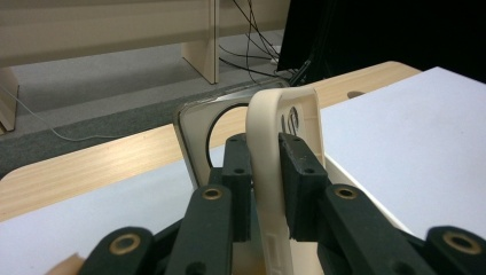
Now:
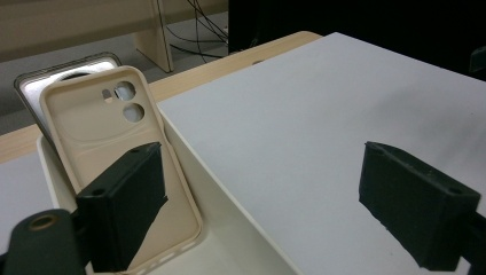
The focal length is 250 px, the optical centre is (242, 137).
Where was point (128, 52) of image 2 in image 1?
[175, 59]
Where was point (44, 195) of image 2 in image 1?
hidden
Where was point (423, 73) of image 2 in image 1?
out of view
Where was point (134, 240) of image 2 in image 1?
on the gripper
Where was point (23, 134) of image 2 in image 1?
[105, 153]
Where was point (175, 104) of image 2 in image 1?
hidden
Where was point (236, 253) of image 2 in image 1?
out of view
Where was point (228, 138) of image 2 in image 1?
hidden
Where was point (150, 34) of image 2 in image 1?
[201, 45]
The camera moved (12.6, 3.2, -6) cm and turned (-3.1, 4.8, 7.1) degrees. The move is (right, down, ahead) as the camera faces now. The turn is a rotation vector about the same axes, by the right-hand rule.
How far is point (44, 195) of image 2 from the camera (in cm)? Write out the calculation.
In image 1: hidden, so can't triangulate
Depth by eye: about 27.3 cm
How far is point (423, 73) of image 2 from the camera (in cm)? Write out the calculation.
In image 1: out of view, so can't triangulate
Depth by eye: about 48.2 cm
